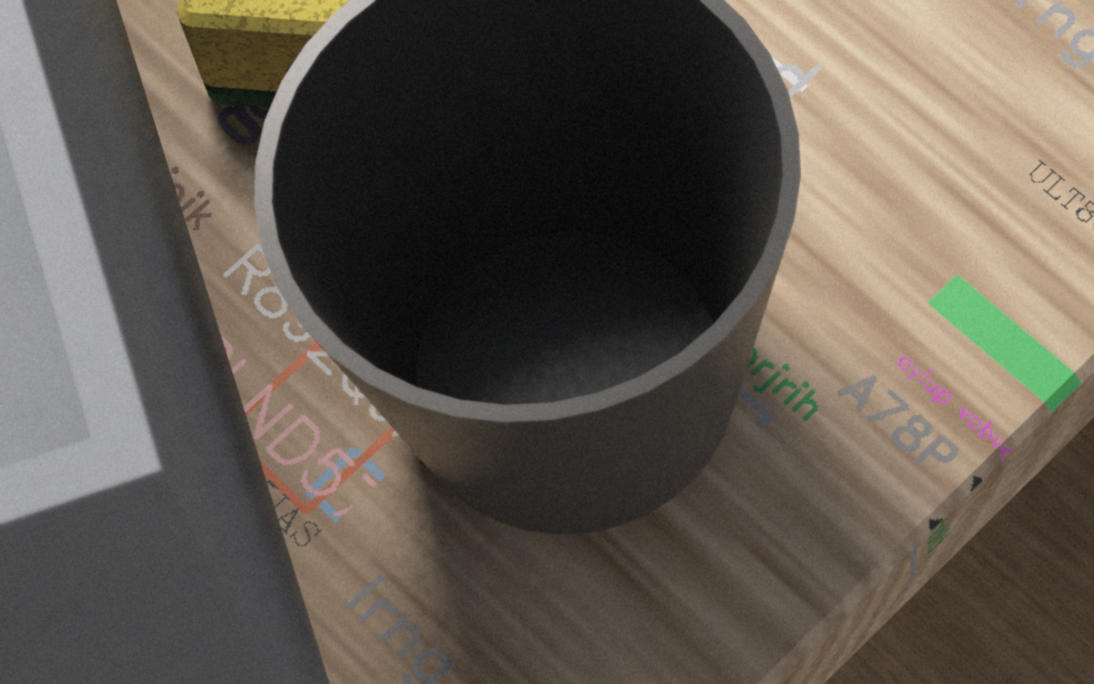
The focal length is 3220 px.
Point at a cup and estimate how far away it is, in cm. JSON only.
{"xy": [535, 236], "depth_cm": 62.3}
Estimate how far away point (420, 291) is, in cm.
61.1
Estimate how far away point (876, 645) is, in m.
1.445
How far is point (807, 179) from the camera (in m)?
0.628
